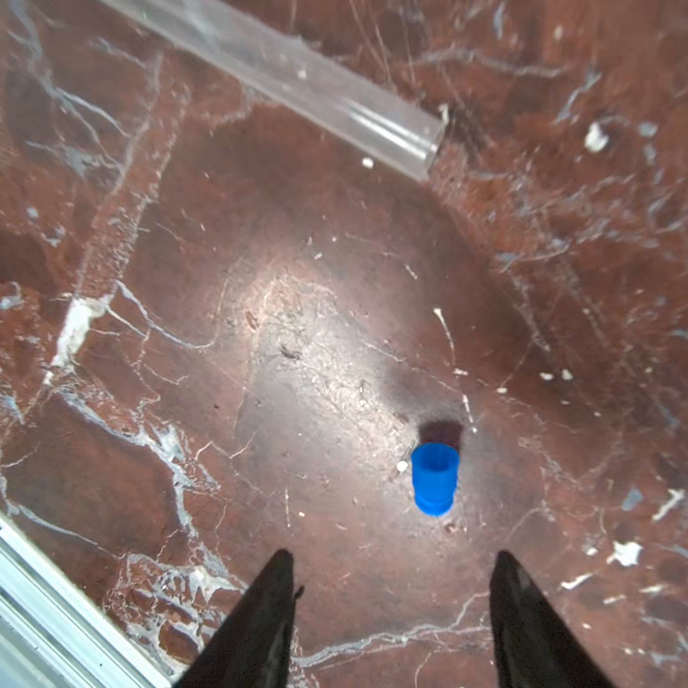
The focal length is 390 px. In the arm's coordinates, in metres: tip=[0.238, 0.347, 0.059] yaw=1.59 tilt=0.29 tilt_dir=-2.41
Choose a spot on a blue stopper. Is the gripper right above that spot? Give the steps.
Blue stopper: at (434, 457)
Where the gripper would land: (412, 480)
Gap right in the image ≈ 0.006 m
Gap up in the image ≈ 0.006 m
Image right, in the arm's axes = (cos(yaw), sin(yaw)) = (cos(1.59), sin(1.59)) = (-0.019, 1.000)
Image up, in the arm's axes = (-sin(yaw), cos(yaw)) = (-1.000, -0.019)
Move = gap right × image right + gap up × image up = 0.006 × (-0.019, 1.000) + 0.006 × (-1.000, -0.019) = (-0.006, 0.006) m
New position = tip + move = (0.238, 0.347) + (-0.006, 0.006) = (0.232, 0.353) m
Distance to move = √((-0.006)² + 0.006²) = 0.008 m
Lined up (within 0.02 m)? 0.008 < 0.02, so yes
